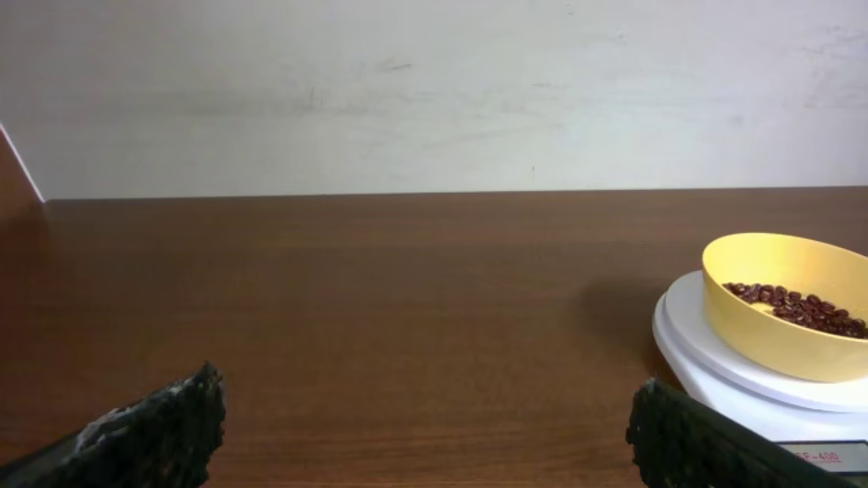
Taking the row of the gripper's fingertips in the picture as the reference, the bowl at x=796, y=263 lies above it.
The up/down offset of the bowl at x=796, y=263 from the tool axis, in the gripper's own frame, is 0.082 metres down.
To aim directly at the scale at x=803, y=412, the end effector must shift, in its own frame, down.
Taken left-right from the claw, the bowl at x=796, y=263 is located 0.269 metres to the right.
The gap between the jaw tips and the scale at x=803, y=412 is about 0.286 metres.
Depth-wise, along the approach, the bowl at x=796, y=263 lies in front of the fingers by 0.214 metres.
